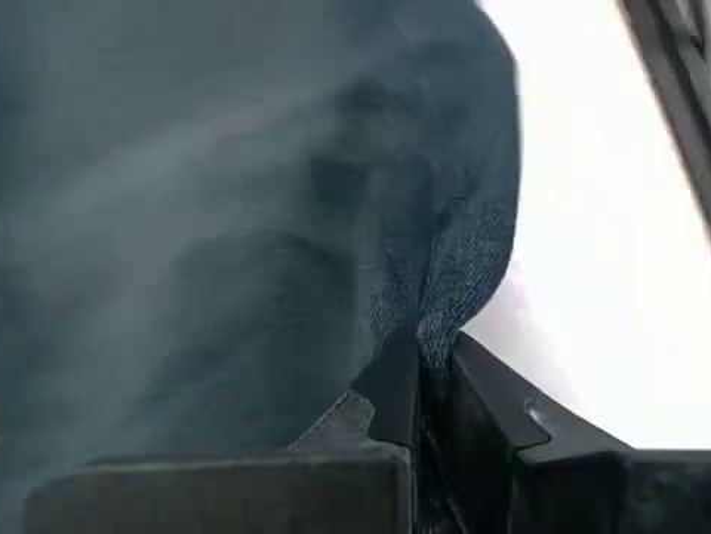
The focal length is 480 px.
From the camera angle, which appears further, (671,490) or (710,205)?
(710,205)

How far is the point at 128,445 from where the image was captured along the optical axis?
16.5 cm

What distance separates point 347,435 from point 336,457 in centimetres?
2.8

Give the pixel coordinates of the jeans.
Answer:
(449, 303)

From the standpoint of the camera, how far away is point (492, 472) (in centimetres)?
6.4

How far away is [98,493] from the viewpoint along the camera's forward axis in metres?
0.037

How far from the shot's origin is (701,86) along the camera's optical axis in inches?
7.59

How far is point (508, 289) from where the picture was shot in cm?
19.1

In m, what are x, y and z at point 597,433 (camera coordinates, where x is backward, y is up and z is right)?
(-0.060, -0.022, 0.032)

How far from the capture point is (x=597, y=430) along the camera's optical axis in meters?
0.061

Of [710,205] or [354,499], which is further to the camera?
[710,205]

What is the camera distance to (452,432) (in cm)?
8.4

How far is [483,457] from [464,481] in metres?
0.014

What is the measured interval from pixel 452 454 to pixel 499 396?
2.1 cm

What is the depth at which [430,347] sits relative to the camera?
93 mm

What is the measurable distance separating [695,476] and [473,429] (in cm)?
4.1

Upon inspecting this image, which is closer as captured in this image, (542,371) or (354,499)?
(354,499)

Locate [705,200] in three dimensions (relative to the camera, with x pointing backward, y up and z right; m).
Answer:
(-0.181, 0.026, 0.140)
